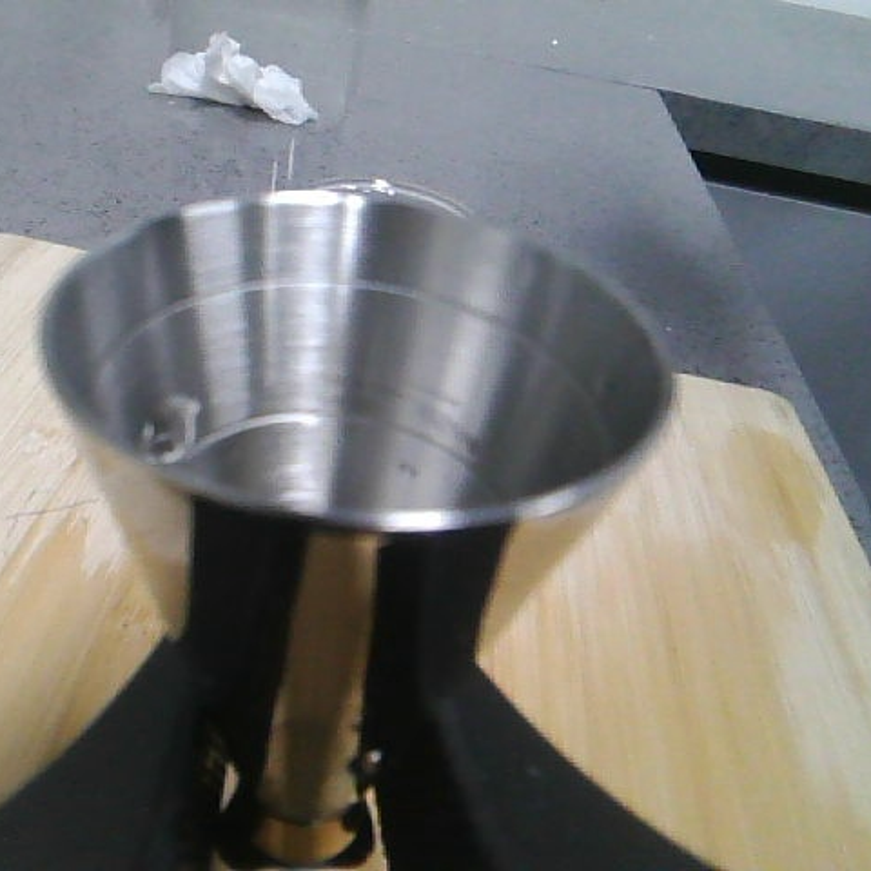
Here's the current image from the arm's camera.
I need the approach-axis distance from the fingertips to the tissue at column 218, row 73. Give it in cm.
about 42.4 cm
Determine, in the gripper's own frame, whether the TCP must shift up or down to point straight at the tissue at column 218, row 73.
up
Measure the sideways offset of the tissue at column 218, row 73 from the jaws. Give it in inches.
left: 1.7 in
